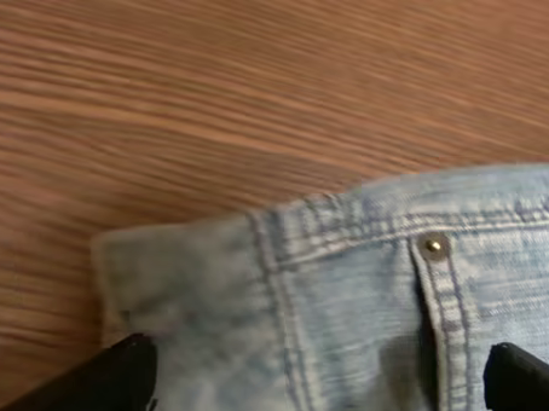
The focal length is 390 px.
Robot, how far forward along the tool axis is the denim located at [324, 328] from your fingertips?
2.2 centimetres
